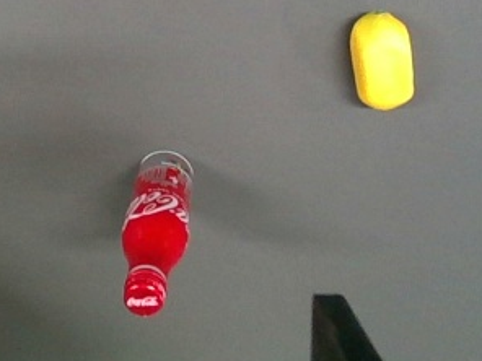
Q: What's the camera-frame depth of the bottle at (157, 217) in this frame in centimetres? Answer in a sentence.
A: In this image, the depth of the bottle at (157, 217) is roughly 47.2 cm.
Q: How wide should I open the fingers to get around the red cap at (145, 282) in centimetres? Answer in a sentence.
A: Measured across, the red cap at (145, 282) comes to 2.8 cm.
